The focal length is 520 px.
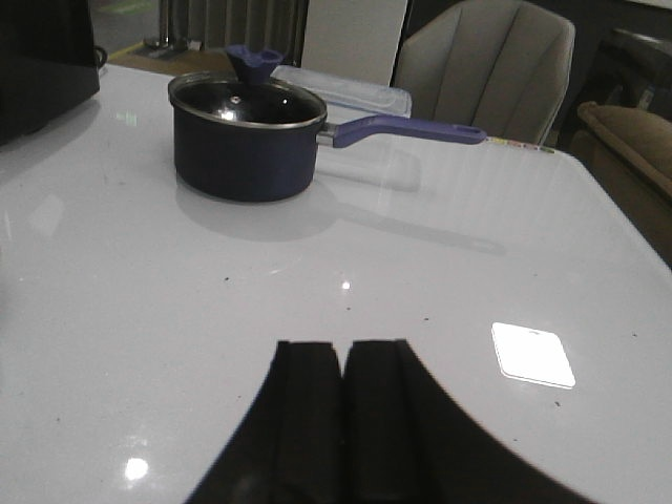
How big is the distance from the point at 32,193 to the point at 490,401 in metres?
0.46

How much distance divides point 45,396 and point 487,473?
31.7 centimetres

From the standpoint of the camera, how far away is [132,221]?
495mm

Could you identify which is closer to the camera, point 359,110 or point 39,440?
point 39,440

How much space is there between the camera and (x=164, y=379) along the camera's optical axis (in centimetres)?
33.9

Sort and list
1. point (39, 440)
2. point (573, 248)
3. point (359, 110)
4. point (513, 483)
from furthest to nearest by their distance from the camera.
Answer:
point (359, 110), point (573, 248), point (39, 440), point (513, 483)

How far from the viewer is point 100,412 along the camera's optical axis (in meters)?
0.31

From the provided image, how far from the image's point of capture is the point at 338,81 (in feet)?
2.43

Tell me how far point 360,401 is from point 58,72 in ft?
2.21

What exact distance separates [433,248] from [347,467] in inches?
18.77

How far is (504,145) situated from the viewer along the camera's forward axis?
872 mm

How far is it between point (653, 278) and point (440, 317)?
284 mm

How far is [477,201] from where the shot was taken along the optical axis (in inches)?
26.20

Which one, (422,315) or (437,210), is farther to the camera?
(437,210)

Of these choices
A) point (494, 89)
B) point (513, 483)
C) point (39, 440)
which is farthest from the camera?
point (494, 89)

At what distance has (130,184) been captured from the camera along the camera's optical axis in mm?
556

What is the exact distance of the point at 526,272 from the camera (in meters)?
0.53

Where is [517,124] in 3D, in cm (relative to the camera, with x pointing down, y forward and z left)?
(-32.5, 146.3, -51.9)

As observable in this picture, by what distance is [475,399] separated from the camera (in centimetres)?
36.8

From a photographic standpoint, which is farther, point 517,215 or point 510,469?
point 517,215

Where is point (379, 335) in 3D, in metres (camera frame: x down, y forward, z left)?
(0.076, 0.411, -0.037)

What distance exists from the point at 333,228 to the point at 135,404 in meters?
0.28

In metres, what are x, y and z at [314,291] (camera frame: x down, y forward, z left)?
(0.045, 0.445, 0.016)
